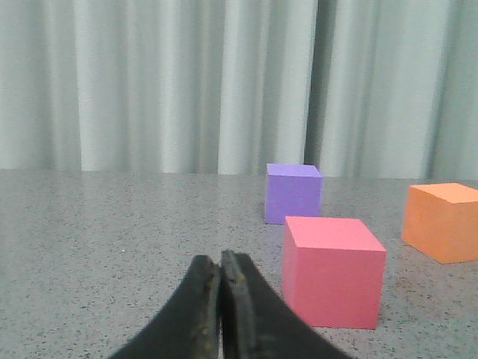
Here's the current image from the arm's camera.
Q: How far away from the viewer does the red-pink cube at column 333, row 257 sit? Don't use digits.
A: two hundred eighty-four millimetres
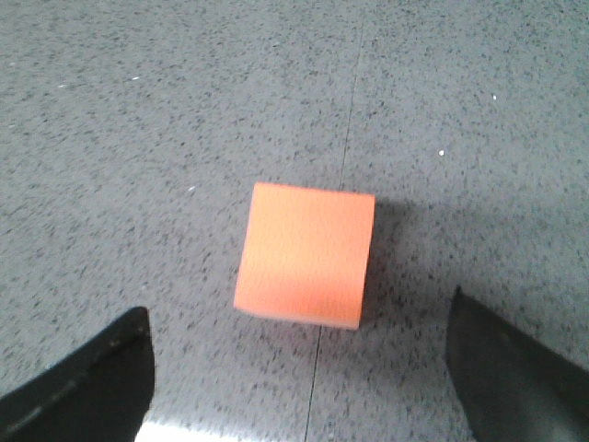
Q: How far away from the viewer does the orange cube sit? Don't use digits.
A: two hundred sixteen millimetres
